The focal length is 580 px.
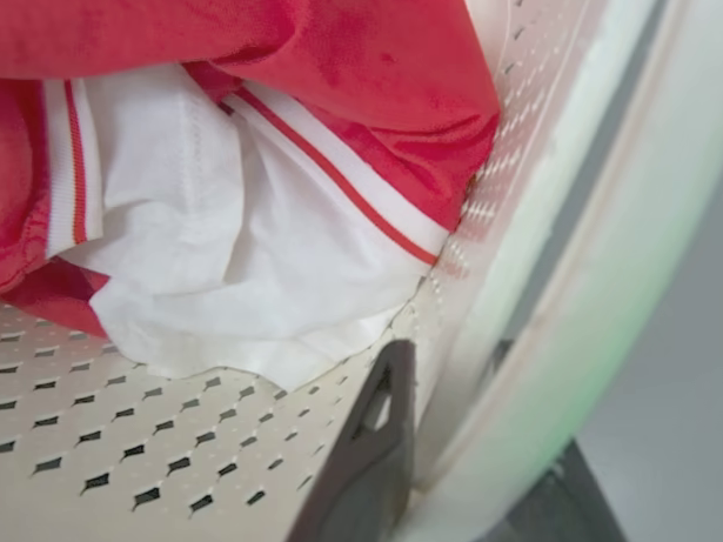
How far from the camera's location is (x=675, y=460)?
0.322 metres

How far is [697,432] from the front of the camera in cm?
31.9

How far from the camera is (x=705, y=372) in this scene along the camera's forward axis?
31.9 cm

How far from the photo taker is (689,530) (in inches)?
12.54

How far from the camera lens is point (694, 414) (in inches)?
12.61

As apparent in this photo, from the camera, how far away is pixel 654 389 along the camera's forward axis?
32.6cm

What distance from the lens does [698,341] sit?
0.319 m
